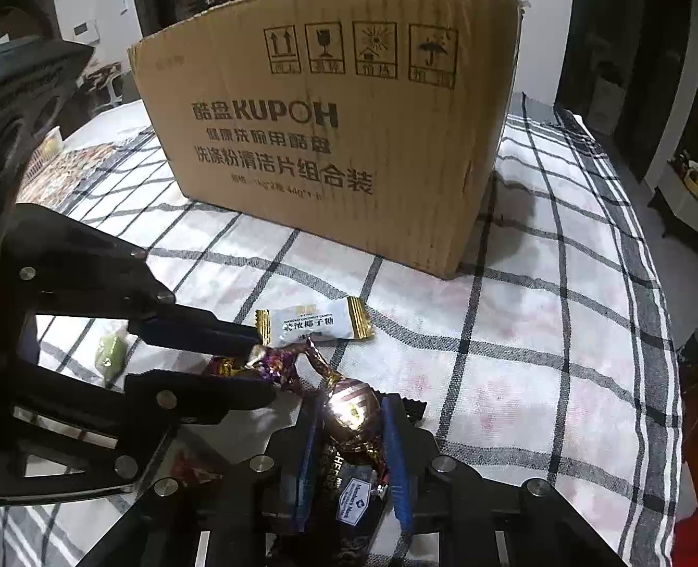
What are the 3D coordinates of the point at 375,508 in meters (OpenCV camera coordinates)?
(0.010, 0.084, 0.099)

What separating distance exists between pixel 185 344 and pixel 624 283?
27.1 centimetres

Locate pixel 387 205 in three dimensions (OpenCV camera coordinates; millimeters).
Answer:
(19, -38, 154)

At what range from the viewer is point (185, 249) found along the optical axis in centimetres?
21.2

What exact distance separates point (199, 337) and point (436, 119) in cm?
12.6

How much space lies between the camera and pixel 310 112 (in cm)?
13.1

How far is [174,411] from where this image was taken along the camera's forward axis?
0.283 feet

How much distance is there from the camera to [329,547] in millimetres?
88

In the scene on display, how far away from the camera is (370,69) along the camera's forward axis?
4.03 inches

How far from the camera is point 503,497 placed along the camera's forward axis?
60 mm

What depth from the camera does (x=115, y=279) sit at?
103 mm

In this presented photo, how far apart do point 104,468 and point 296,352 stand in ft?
0.297

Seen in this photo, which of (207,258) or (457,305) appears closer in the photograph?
(457,305)

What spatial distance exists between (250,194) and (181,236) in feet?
0.229

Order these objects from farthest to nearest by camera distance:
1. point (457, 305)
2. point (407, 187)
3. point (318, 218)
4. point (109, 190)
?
1. point (109, 190)
2. point (318, 218)
3. point (457, 305)
4. point (407, 187)

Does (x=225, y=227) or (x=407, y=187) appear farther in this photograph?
(x=225, y=227)

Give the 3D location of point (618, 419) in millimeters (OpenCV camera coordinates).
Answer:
(143, 67, 113)

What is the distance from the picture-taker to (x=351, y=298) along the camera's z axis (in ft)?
0.555

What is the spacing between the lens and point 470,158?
11.3 cm

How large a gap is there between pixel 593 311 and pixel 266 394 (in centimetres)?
19.0

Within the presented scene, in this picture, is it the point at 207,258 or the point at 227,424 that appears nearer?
the point at 227,424

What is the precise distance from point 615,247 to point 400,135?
8.04 inches

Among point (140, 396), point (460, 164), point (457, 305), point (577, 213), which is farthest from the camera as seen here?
point (577, 213)
